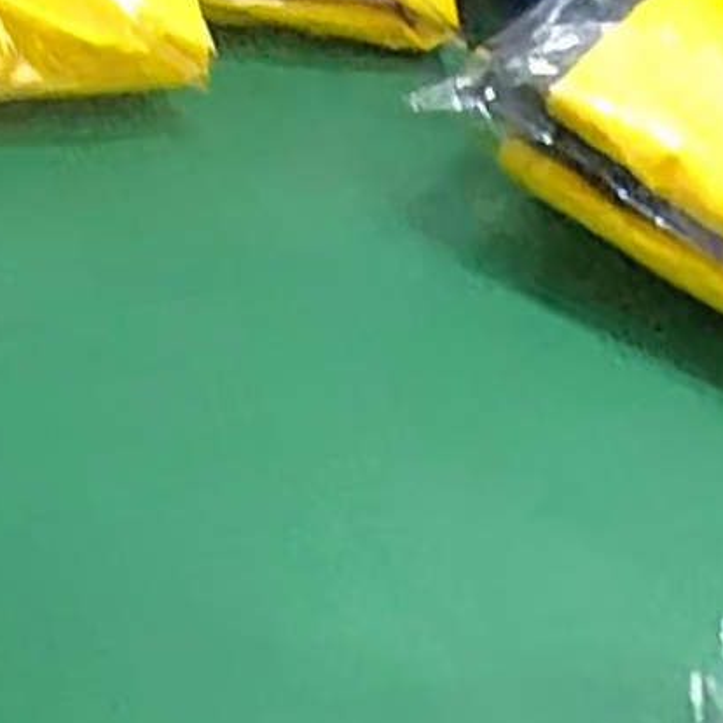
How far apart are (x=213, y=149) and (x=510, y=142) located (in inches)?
6.61

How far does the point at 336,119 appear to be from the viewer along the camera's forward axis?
0.738 metres

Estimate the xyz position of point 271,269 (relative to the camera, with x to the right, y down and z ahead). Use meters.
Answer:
(-0.046, -0.047, 0.672)

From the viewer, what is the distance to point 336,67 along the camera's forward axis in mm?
763

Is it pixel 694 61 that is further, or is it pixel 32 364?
pixel 694 61

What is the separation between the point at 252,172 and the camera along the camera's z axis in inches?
27.94

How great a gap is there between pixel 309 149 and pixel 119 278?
0.454 feet

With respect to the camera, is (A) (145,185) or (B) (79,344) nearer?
(B) (79,344)

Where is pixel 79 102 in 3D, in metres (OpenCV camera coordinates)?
(-0.148, -0.136, 0.686)

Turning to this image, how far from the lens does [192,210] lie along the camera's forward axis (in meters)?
0.692

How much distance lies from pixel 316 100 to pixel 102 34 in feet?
0.437

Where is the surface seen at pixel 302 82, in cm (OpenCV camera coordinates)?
(-3.3, -15.9, 74.9)

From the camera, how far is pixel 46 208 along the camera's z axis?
66.4cm

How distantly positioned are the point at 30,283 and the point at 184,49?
152mm

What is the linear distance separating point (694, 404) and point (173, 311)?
0.845ft

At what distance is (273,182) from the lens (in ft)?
2.329

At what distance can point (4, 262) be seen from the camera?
0.636 metres

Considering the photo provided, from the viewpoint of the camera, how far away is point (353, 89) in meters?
0.755

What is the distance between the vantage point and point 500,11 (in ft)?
2.582

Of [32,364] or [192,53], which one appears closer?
[32,364]

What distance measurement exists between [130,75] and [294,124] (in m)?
0.098
